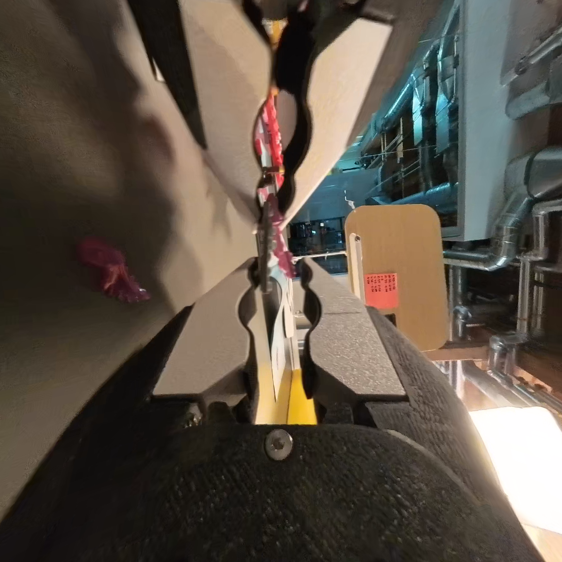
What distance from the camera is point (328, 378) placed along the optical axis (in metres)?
0.07

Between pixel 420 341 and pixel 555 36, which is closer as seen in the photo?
pixel 420 341

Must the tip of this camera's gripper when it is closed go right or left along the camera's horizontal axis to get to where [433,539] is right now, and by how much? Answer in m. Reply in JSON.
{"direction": "right", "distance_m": 0.025}

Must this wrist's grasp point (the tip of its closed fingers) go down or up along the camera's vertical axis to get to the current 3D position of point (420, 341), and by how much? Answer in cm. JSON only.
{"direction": "down", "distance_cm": 15.3}

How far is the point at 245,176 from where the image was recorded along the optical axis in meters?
0.11

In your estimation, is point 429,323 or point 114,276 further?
point 429,323

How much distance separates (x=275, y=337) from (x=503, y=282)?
12.563 ft

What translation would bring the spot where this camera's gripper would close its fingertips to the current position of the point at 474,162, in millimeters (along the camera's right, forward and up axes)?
(2023, 2318, 1227)

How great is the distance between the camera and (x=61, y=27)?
70 millimetres

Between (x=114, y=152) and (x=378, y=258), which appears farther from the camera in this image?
(x=378, y=258)

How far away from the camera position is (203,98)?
0.08 m

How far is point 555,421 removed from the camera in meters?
0.58

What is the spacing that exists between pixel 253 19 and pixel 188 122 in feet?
0.12

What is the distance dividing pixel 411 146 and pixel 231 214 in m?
5.62

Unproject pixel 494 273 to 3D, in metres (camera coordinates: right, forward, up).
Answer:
(2.767, 3.056, 0.097)

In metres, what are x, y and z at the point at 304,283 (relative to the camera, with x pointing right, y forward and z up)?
(0.013, 0.129, -0.001)

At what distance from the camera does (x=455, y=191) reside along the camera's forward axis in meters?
3.34

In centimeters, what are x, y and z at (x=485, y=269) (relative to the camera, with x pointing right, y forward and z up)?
(222.5, 256.2, 12.2)

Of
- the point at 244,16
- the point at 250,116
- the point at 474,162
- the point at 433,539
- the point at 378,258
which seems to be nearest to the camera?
the point at 433,539

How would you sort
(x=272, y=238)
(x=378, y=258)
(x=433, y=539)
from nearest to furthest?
(x=433, y=539) < (x=272, y=238) < (x=378, y=258)

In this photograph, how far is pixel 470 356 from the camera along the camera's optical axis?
9.220ft

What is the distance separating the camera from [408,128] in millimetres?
4636

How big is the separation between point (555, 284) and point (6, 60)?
3.61m

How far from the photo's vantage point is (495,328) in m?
3.01

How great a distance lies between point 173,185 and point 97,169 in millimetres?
46

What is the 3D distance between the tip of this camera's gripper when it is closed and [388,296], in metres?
0.45

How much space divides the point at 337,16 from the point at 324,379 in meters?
0.11
